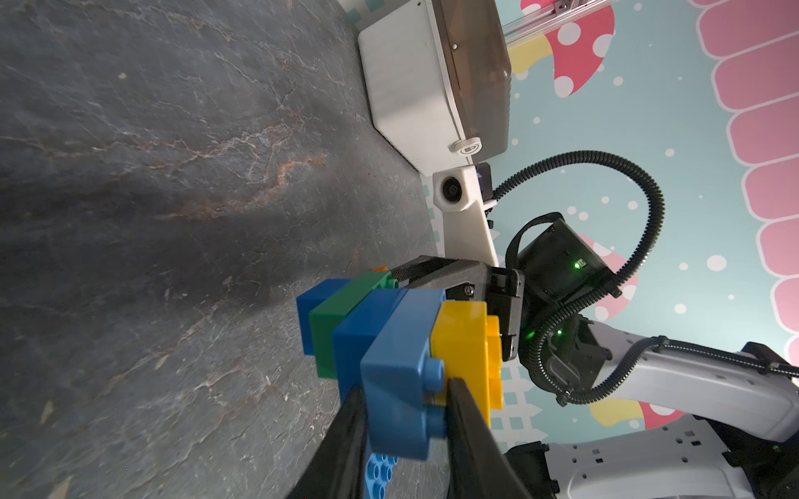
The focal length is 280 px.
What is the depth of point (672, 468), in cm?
32.0
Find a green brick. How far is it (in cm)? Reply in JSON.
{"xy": [331, 312], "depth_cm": 12.5}
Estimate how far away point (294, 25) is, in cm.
29.2
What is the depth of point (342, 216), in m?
0.30
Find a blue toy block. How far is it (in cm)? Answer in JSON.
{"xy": [400, 375], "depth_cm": 7.9}
